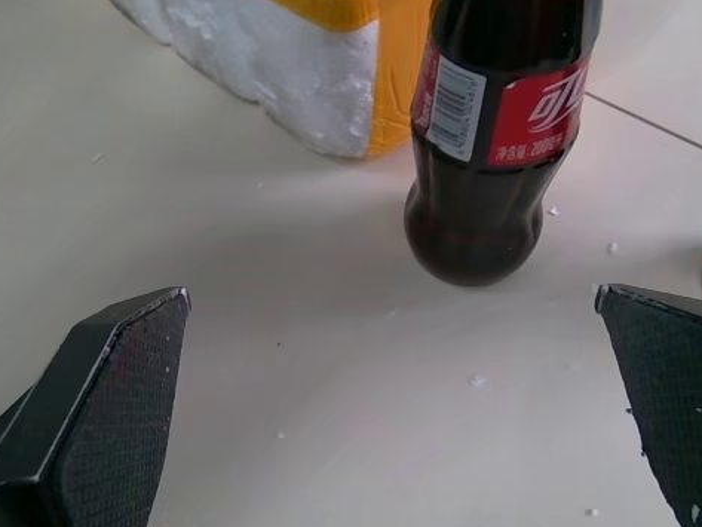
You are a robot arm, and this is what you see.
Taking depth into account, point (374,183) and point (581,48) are 4.8 inches apart.
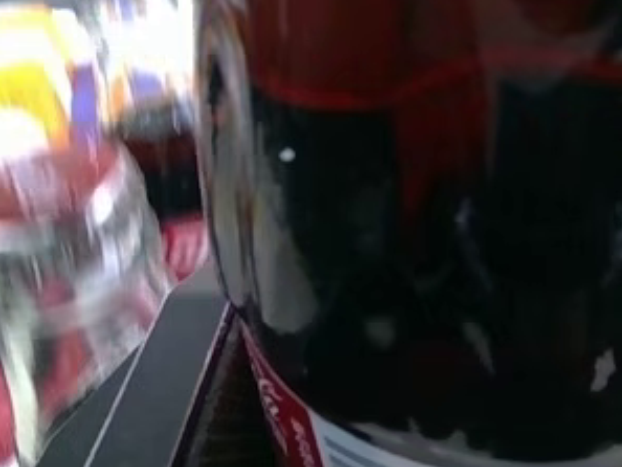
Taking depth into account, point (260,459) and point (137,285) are 2.1 inches apart.
